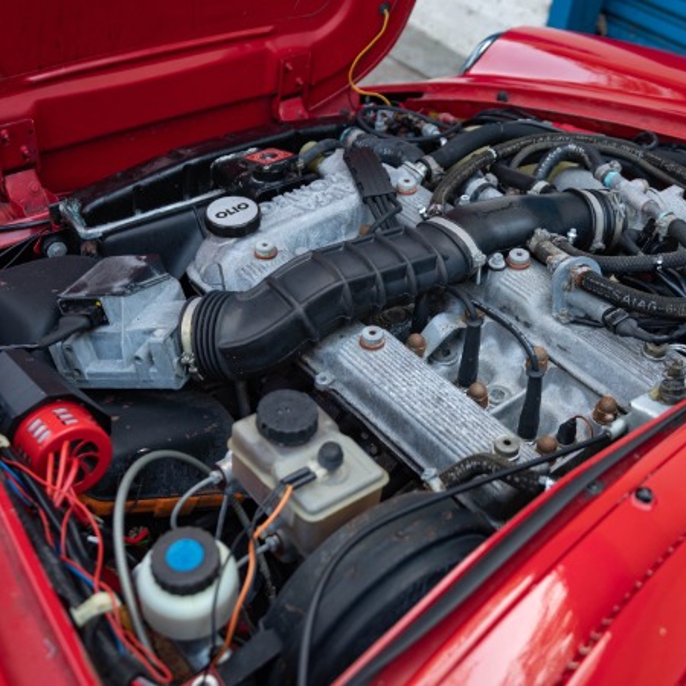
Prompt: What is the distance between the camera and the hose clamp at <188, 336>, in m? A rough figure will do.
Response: roughly 1.28 meters

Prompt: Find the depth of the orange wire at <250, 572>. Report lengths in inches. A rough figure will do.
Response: roughly 41 inches

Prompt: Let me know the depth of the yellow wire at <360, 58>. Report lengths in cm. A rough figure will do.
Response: roughly 177 centimeters

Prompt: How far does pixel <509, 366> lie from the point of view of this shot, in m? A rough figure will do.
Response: roughly 1.37 meters

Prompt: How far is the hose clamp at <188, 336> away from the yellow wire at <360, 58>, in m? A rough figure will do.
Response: roughly 0.65 meters

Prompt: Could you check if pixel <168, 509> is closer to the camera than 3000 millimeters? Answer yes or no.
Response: yes

